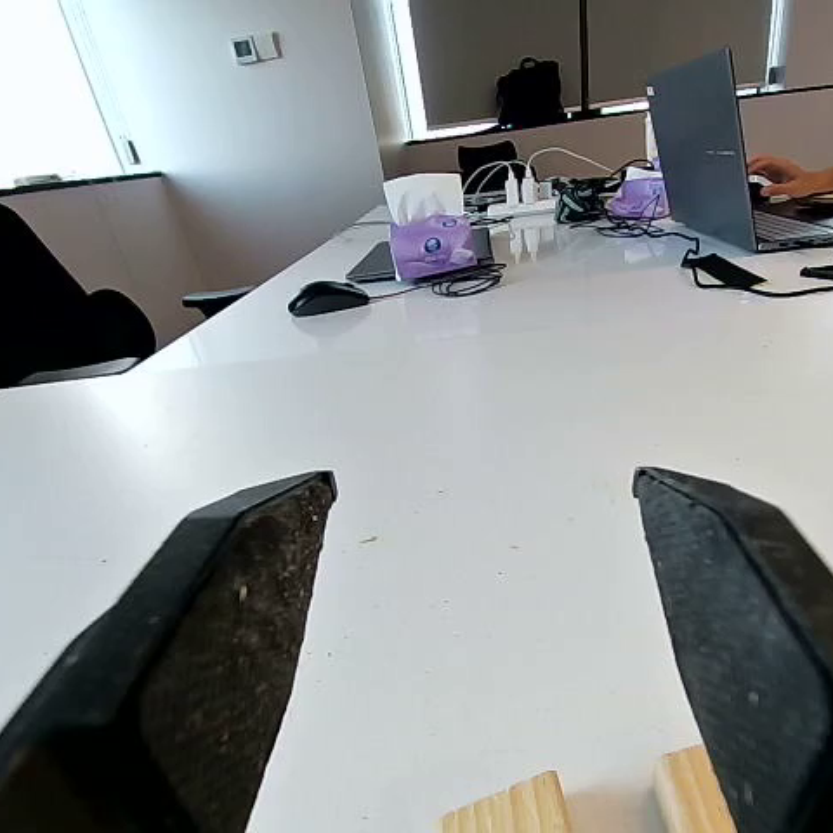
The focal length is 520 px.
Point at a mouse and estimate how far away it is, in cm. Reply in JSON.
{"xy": [327, 301], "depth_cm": 73.5}
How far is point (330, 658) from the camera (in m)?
0.218
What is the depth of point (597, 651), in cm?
20.8
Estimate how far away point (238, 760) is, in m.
0.065
